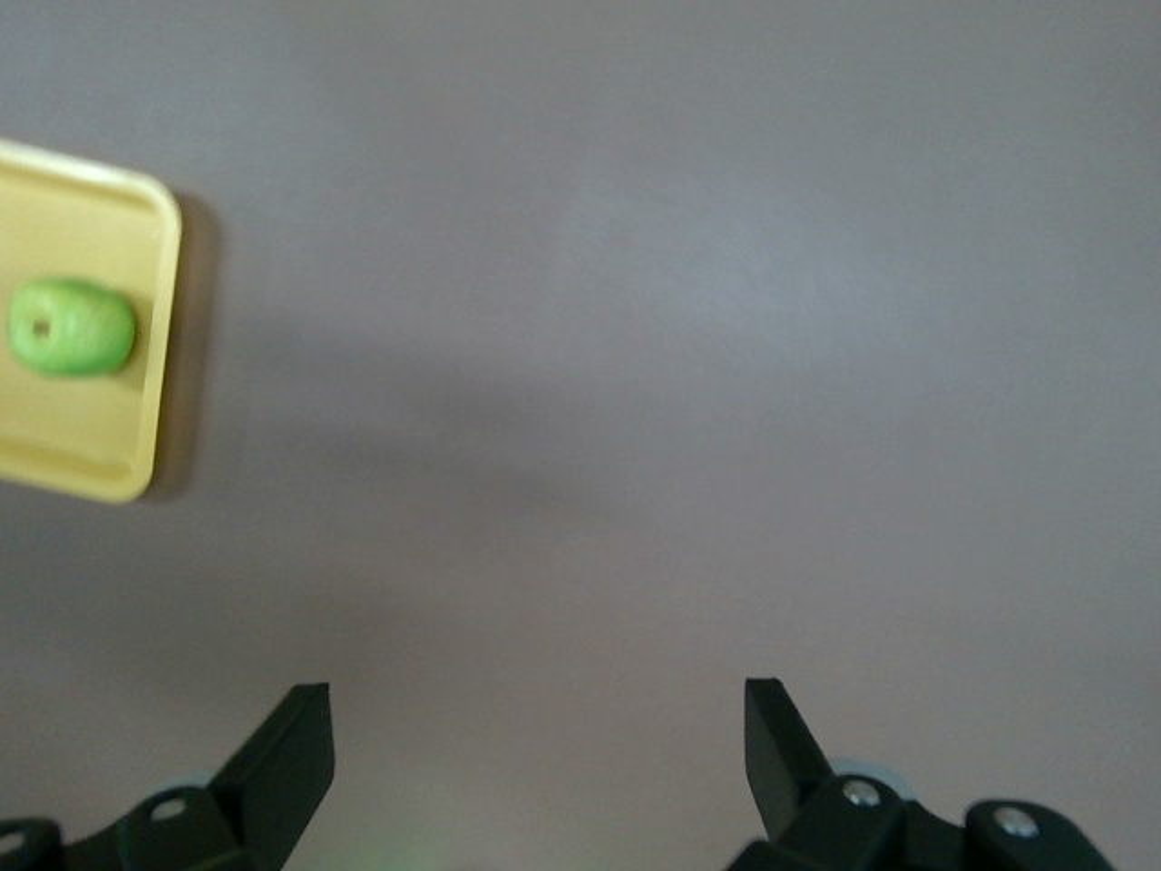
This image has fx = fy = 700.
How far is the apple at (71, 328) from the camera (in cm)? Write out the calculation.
Physical span: about 7.2 cm
Endpoints: (71, 278), (71, 374)
Span in the image = 374 - 278 = 96 px
Distance = focal length * physical span / span in the image = 700 * 7.2 / 96 = 52.5 cm
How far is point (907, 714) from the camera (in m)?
0.60
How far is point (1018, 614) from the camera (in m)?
0.58
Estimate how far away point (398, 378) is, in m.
0.58
